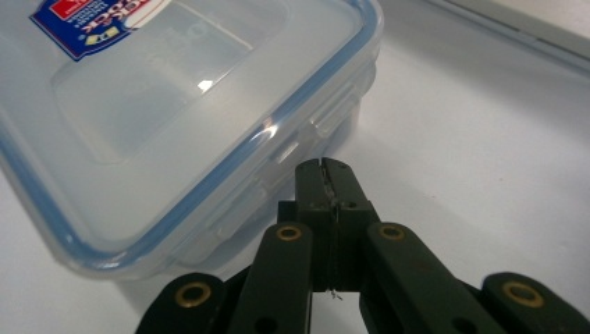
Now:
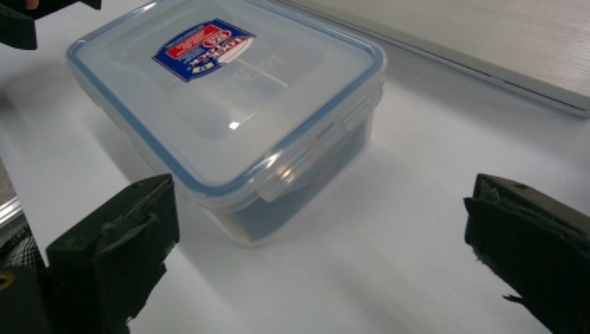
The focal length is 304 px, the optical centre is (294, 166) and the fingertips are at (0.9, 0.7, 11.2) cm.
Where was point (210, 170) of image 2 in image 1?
[105, 219]
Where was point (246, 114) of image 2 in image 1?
[164, 121]
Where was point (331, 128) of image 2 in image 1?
[294, 140]
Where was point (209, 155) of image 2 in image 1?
[104, 193]
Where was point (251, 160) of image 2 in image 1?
[166, 202]
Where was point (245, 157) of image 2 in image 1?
[158, 197]
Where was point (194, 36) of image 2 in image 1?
out of view
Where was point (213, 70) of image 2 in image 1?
[117, 40]
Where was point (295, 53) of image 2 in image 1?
[243, 10]
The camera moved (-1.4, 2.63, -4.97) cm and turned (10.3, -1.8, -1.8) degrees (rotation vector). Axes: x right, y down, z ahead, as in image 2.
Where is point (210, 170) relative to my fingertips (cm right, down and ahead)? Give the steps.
In image 1: (105, 219)
Lens distortion: small
Corrected for the turn = (105, 219) rotated by (-10.3, 1.8, 1.8) degrees = (107, 270)
Disparity in x = 107 - 210 = -103 px
Pixels from centre = 107 - 294 = -187 px
Depth = (focal length · move right - pixels from centre · move ahead) / disparity = (304 · (-1.4) - (-187) · (-4.97)) / (-103) = (-425.6 - 929.39) / (-103) = -1354.99 / (-103) = 13.2 cm
Right of the camera = (x - centre x) · depth / focal length = (210 - 294) · 13.2 / 304 = -3.6 cm
Down from the camera = (y - centre y) · depth / focal length = (170 - 166) · 13.2 / 304 = 0.2 cm
From the fingertips = (right, down, depth) - fingertips = (-3.6, 0.2, 13.2) - (0.9, 0.7, 11.2) = (-4.5, -0.5, 2.0) cm
Would closing now pinch that exact spot? no
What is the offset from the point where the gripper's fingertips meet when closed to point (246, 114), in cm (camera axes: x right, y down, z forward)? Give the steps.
In image 1: (164, 121)
Lens distortion: small
Corrected for the turn = (164, 121) rotated by (-10.3, 1.8, 1.8) degrees = (177, 172)
Disparity in x = 177 - 246 = -69 px
Pixels from centre = 177 - 294 = -117 px
Depth = (focal length · move right - pixels from centre · move ahead) / disparity = (304 · (-1.4) - (-117) · (-4.97)) / (-69) = (-425.6 - 581.49) / (-69) = -1007.09 / (-69) = 14.6 cm
Right of the camera = (x - centre x) · depth / focal length = (246 - 294) · 14.6 / 304 = -2.3 cm
Down from the camera = (y - centre y) · depth / focal length = (114 - 166) · 14.6 / 304 = -2.5 cm
From the fingertips = (right, down, depth) - fingertips = (-2.3, -2.5, 14.6) - (0.9, 0.7, 11.2) = (-3.2, -3.2, 3.4) cm
Would closing now pinch that exact spot? no
